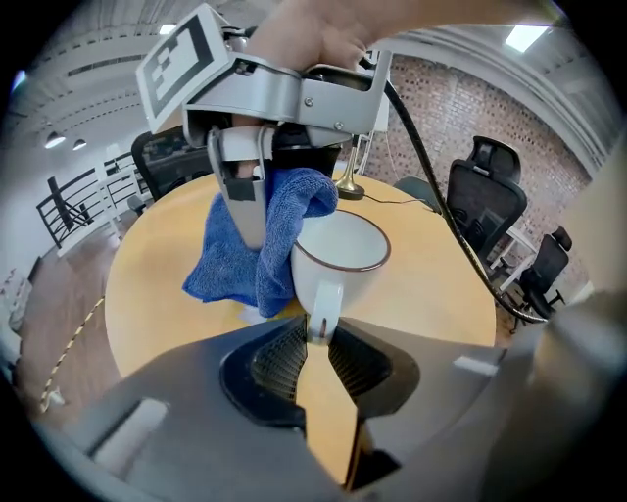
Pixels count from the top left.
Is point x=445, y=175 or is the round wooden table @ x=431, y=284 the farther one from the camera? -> point x=445, y=175
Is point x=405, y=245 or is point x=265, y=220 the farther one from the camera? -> point x=405, y=245
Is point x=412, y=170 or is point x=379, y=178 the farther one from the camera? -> point x=379, y=178
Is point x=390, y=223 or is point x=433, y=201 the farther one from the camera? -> point x=433, y=201
